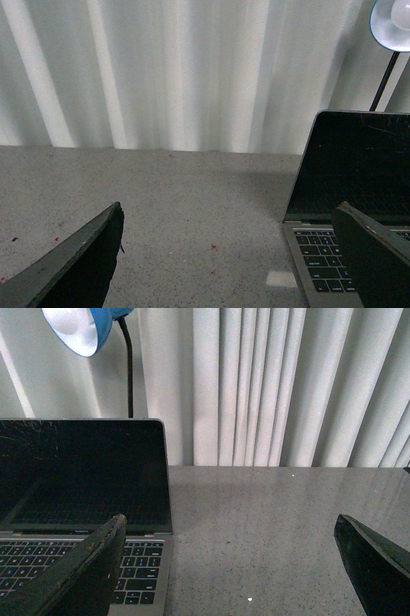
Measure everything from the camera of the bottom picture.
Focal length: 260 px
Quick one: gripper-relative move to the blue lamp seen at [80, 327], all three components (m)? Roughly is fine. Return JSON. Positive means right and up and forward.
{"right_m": -0.18, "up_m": 0.06, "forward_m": 0.32}
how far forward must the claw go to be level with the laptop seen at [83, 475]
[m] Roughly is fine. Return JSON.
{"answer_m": 0.23}
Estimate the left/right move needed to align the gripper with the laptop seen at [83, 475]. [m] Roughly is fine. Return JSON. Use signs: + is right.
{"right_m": -0.18}
